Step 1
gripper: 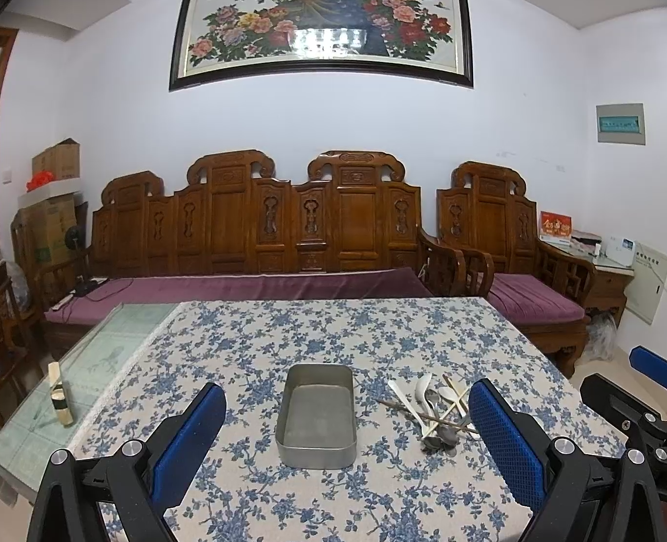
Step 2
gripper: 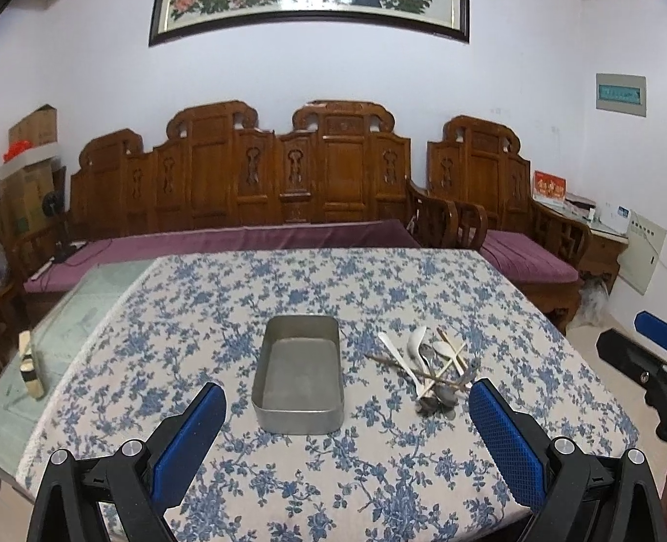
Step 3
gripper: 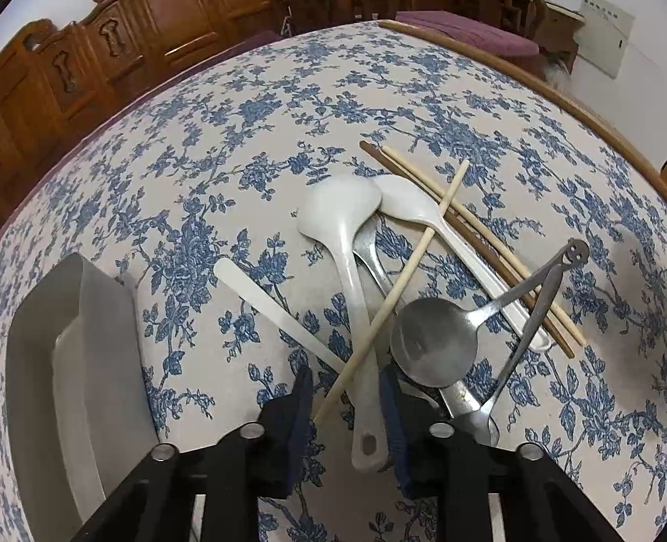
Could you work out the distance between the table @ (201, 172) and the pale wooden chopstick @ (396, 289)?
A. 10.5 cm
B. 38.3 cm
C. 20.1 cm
C
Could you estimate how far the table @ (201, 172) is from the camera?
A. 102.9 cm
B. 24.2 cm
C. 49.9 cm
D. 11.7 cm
B
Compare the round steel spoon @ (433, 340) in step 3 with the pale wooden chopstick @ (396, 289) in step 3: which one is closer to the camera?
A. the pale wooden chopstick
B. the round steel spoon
B
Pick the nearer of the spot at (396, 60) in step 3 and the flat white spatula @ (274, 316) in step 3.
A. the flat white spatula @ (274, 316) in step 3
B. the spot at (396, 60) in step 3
A
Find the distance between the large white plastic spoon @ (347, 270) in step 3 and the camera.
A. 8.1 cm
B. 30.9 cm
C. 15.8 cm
C
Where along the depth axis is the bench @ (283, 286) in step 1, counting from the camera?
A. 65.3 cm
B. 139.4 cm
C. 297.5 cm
B
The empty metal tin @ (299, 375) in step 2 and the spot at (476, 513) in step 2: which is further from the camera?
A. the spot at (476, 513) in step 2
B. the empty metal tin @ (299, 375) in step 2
B
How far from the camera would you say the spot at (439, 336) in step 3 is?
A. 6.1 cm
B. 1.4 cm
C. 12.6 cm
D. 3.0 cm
C
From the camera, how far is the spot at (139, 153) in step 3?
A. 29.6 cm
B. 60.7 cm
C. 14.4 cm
A
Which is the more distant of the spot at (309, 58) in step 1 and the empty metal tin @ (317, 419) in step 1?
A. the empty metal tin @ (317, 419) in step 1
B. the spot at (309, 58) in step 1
B
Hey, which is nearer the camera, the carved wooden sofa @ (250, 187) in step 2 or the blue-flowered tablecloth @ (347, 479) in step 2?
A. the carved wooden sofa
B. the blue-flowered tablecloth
B
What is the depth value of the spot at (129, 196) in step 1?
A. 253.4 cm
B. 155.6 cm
B
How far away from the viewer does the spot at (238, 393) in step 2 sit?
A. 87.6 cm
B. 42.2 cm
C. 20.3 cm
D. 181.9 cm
B
